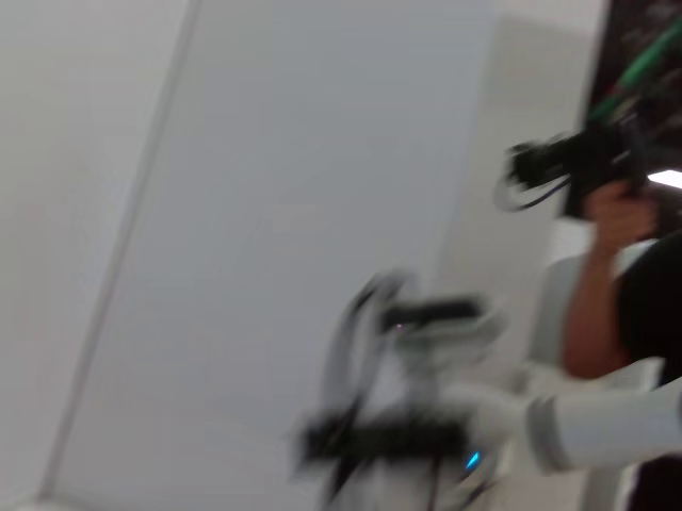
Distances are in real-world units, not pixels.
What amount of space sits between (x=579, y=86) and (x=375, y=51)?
0.807 m

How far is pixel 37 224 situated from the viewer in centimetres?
59.0

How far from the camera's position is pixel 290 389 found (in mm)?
765

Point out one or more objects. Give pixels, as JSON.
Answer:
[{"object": "person", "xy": [623, 277]}]

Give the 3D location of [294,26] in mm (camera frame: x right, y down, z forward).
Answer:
(-49, -288, 809)

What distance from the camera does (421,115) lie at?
2.646 ft

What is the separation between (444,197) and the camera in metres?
0.797

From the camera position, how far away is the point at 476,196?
1.384m

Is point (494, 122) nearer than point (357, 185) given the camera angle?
No

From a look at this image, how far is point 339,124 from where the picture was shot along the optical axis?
80.0 centimetres

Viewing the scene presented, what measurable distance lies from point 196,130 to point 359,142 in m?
0.200

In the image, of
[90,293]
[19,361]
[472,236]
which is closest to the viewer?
[19,361]

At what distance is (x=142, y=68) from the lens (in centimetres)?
70.4

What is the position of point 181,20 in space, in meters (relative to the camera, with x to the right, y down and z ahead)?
(-0.178, -0.279, 0.767)

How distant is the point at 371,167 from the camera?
0.796 m

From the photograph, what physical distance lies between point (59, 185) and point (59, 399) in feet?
0.831

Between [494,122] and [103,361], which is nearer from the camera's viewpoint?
[103,361]

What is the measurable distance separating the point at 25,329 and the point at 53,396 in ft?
0.407
